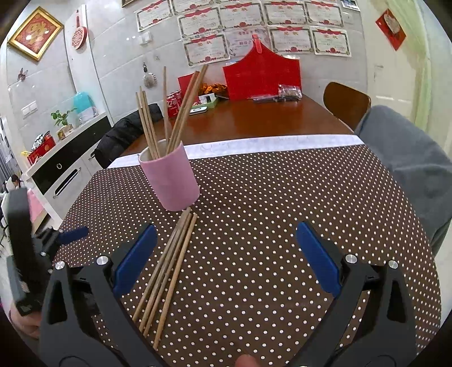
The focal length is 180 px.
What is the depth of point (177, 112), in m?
0.85
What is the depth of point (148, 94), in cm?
111.7
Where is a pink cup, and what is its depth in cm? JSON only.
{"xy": [170, 175], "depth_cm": 26.5}
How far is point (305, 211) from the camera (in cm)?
24.5
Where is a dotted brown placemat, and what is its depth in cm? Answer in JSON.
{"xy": [248, 292], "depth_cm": 17.0}
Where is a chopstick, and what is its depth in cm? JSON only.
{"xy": [168, 297], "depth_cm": 17.2}
